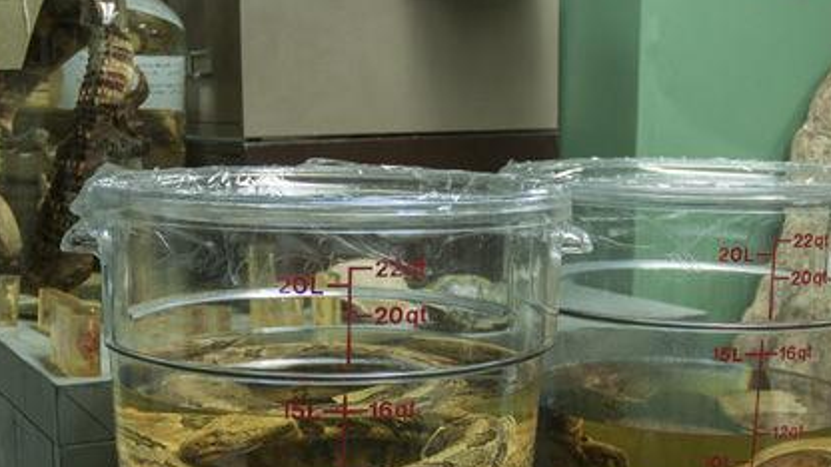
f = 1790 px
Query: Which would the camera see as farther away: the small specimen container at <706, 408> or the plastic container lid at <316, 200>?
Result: the small specimen container
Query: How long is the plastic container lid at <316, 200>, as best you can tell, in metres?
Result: about 0.328 m
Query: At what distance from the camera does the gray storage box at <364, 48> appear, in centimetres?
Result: about 188.8 cm
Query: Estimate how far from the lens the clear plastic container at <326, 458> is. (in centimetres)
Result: about 117.2 cm
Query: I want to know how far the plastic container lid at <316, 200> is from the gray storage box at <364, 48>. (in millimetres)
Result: about 765 mm
